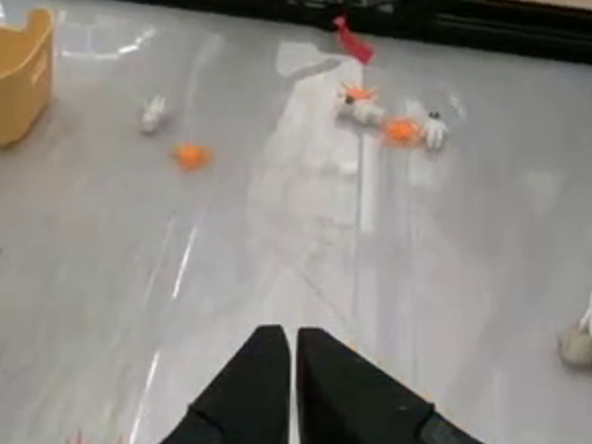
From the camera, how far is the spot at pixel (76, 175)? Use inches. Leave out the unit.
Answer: 16.1
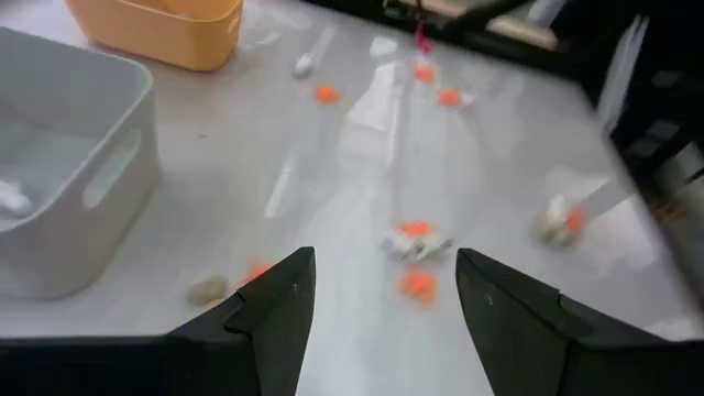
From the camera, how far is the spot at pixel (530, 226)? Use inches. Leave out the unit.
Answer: 13.2
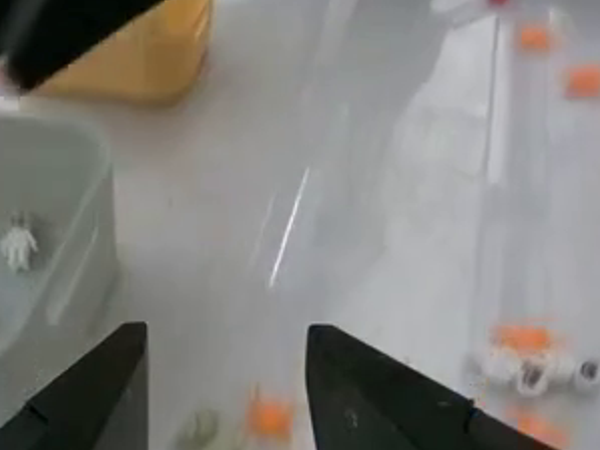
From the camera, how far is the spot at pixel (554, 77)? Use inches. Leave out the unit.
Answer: 18.5
